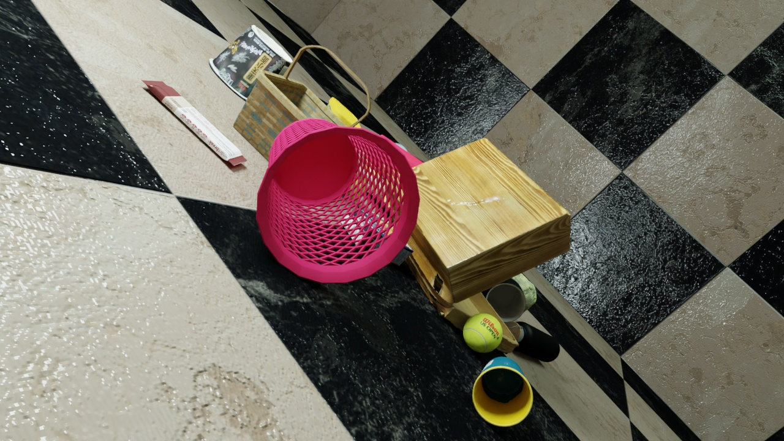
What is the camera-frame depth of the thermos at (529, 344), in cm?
119.8
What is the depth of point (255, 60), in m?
1.050
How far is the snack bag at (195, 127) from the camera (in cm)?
75.5
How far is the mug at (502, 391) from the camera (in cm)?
79.1
